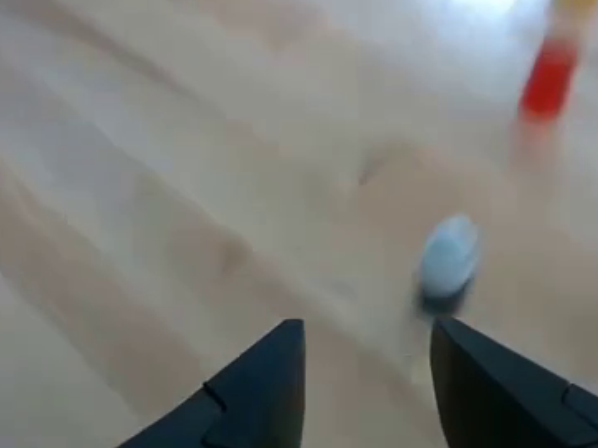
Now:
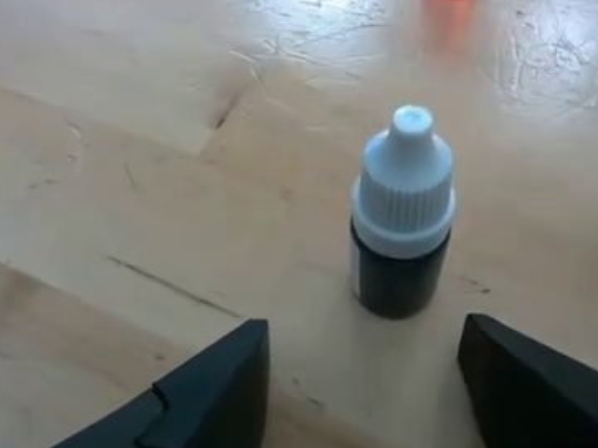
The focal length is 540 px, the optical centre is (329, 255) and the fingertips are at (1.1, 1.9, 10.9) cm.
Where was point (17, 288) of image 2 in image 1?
[238, 257]
